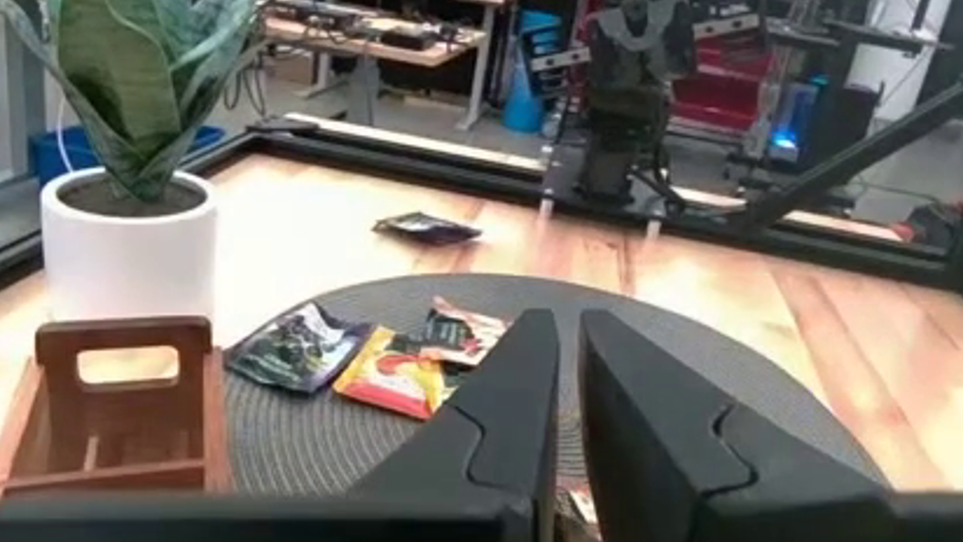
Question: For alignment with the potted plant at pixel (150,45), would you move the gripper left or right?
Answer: For the potted plant at pixel (150,45), it's left.

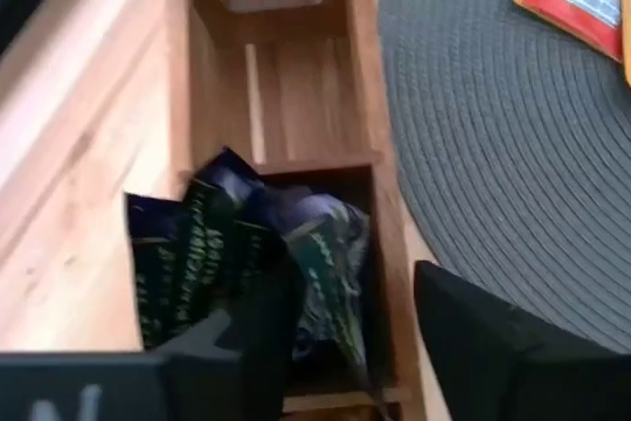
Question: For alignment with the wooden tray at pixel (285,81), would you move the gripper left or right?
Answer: For the wooden tray at pixel (285,81), it's left.

